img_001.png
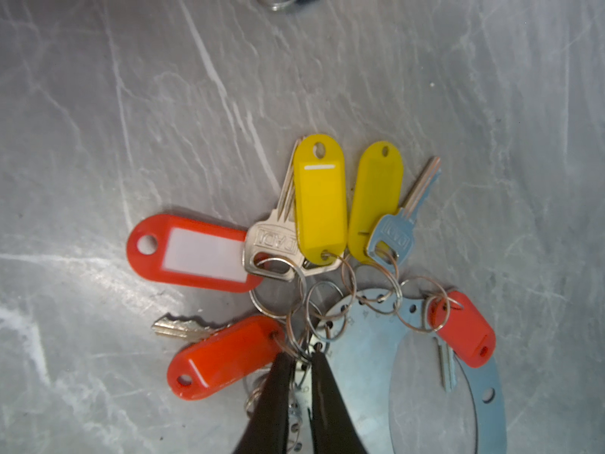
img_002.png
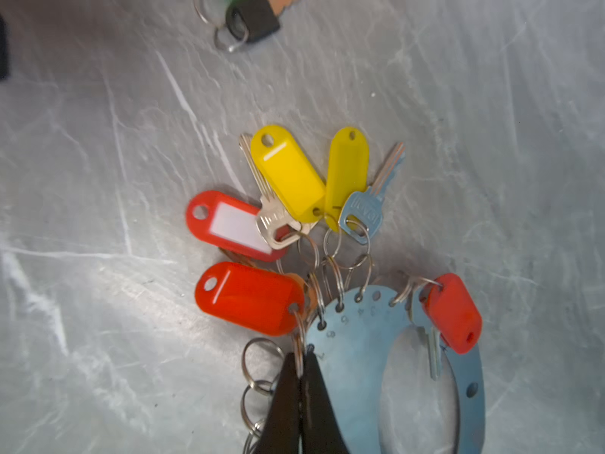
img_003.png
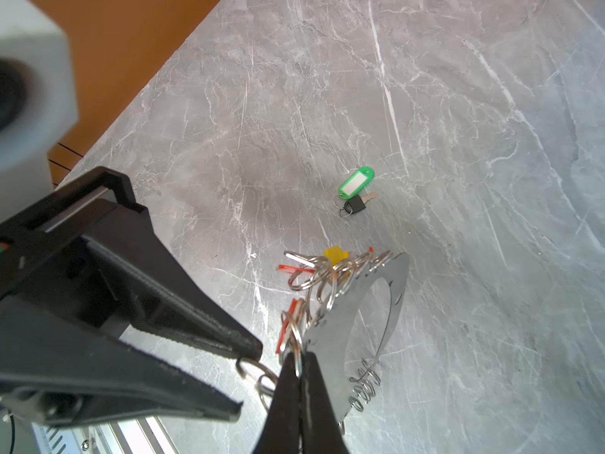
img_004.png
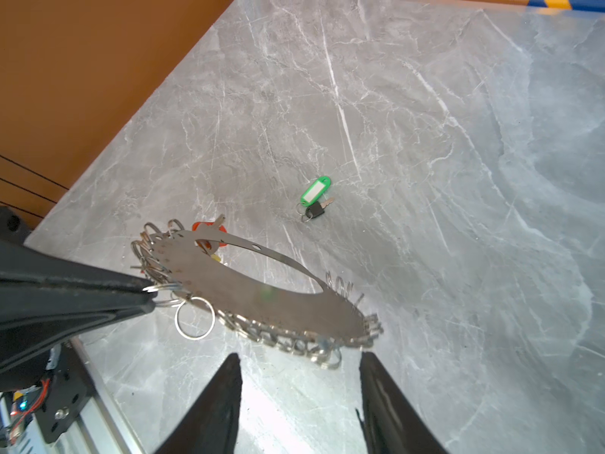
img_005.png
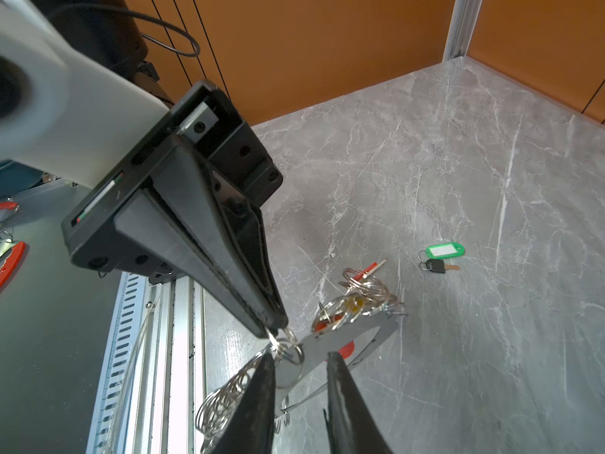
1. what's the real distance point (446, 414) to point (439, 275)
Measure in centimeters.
Around 14.2 cm.
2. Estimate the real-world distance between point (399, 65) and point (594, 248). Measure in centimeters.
approx 58.6 cm
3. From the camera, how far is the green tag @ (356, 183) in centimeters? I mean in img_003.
Its depth is about 30.9 cm.
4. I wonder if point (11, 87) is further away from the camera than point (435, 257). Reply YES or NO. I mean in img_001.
NO
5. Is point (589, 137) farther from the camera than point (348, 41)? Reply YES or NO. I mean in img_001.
YES
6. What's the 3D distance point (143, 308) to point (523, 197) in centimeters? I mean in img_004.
Roughly 34.7 cm in a straight line.
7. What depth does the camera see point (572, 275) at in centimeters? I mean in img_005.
Depth: 30.8 cm.
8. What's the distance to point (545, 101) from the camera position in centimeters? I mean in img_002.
The depth is 14.4 cm.
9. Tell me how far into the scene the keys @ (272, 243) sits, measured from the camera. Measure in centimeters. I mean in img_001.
Estimated at 10.2 cm.
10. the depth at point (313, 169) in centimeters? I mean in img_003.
The camera is 33.3 cm from point (313, 169).
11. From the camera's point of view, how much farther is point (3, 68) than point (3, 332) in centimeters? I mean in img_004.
By about 30.5 cm.
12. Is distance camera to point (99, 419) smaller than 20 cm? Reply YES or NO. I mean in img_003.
YES
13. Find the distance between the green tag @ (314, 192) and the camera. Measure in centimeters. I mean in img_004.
33.6 cm.
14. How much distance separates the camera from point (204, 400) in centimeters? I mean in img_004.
Roughly 7.2 cm.
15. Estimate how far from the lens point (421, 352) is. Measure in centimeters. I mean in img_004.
Roughly 24.7 cm.
